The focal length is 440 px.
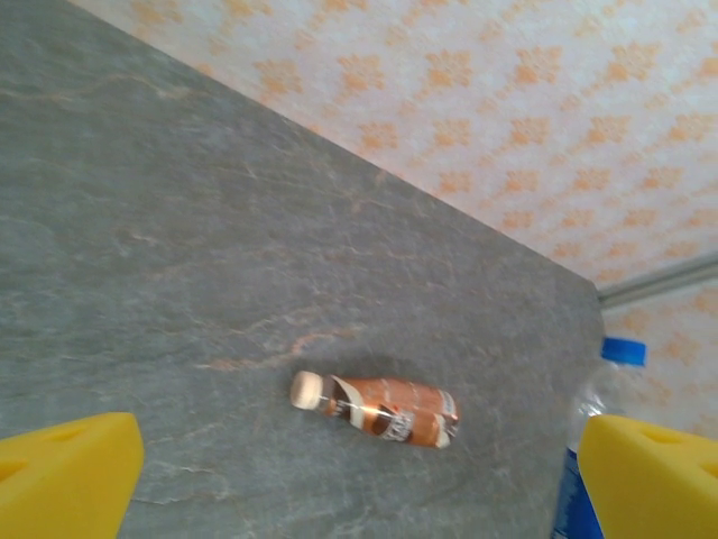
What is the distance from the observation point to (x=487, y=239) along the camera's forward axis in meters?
0.703

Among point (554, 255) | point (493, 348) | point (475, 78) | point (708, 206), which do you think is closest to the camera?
point (475, 78)

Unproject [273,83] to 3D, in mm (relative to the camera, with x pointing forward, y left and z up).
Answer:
(505, 92, 215)

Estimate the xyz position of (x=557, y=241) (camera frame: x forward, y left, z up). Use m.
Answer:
(0.758, -0.351, 0.049)

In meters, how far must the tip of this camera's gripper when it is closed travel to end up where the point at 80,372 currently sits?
0.301

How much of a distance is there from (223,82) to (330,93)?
0.397ft

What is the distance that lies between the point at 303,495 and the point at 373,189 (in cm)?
36.8

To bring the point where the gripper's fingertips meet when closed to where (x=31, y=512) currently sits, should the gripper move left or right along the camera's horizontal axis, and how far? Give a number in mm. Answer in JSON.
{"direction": "left", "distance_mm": 47}

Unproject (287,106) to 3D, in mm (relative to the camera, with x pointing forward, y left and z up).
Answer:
(529, 79, 197)

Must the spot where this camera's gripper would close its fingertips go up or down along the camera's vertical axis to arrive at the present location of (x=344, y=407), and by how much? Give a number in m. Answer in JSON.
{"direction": "down", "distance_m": 0.088}

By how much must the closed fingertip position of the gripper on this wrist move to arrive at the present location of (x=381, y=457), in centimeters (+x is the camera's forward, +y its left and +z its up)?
(34.8, -2.7, -15.3)

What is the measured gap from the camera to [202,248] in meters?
0.408

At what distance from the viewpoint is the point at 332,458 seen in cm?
41.0

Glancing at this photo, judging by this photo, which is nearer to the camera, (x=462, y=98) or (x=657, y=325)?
(x=462, y=98)

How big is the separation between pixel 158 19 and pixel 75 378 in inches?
14.07

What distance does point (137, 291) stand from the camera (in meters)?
0.360

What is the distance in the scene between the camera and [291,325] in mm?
435

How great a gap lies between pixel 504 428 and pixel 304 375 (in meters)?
0.312

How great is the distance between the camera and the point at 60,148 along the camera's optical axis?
36.4 cm

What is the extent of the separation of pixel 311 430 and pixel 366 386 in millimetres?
65

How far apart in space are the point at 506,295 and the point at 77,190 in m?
0.569

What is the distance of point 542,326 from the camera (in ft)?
2.318

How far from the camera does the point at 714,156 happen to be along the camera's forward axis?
0.567 meters

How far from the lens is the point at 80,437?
0.249ft

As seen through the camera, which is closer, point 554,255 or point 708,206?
point 708,206

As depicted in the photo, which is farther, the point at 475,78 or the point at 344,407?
the point at 475,78

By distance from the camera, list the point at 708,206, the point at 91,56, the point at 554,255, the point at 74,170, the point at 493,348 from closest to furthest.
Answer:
the point at 74,170, the point at 91,56, the point at 493,348, the point at 708,206, the point at 554,255
